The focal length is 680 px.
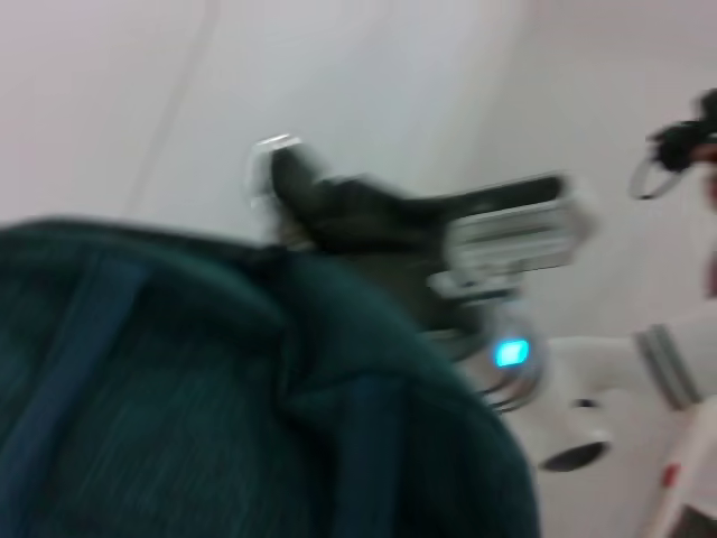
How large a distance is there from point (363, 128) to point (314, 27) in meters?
0.250

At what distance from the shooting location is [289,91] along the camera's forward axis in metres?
0.830

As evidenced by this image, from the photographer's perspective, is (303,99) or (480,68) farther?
(480,68)

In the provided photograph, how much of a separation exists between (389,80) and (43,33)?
665 mm

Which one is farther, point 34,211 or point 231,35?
point 231,35

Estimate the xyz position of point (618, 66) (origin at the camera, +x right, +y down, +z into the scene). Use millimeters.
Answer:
(657, -506, 1694)

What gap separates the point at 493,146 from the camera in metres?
1.730

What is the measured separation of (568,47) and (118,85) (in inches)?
56.20

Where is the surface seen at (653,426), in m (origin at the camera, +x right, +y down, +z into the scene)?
(0.687, 0.351, 1.568)

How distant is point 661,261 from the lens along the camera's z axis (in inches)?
62.90

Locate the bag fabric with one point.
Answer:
(224, 392)

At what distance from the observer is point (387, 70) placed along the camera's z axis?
1.064m

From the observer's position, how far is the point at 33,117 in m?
0.516

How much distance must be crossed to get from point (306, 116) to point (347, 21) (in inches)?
5.39

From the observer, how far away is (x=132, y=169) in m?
0.632

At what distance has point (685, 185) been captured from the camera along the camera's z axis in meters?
1.610

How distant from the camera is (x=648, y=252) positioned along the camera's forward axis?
1.606 m

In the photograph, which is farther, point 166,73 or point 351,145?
point 351,145
